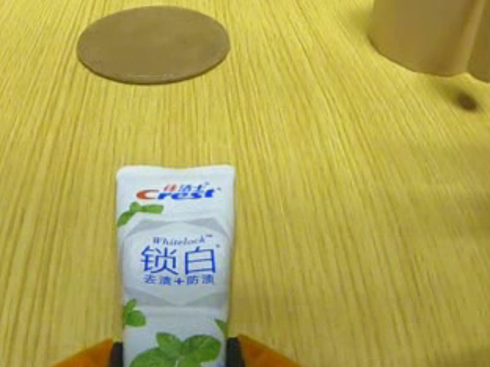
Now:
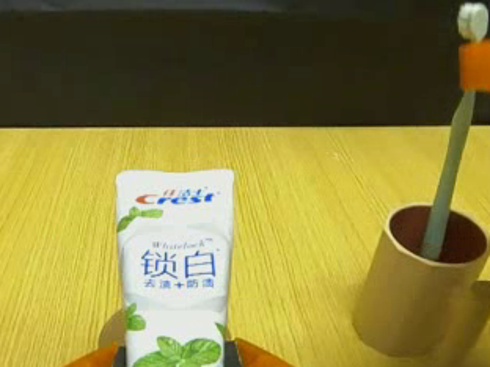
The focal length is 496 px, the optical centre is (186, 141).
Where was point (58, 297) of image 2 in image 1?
[39, 14]
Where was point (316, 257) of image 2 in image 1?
out of view
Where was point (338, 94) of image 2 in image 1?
out of view
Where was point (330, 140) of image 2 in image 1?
out of view
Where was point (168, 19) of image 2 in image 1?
out of view
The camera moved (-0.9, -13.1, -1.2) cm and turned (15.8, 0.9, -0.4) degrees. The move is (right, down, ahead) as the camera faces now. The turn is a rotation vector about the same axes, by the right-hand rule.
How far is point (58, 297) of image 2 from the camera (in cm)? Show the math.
Match in image 1: (39, 14)
Lens distortion: too large to triangulate
Depth by eye ~ 32.2 cm
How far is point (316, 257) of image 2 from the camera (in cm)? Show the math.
Match in image 1: out of view, so can't triangulate
Depth by eye ~ 36.3 cm
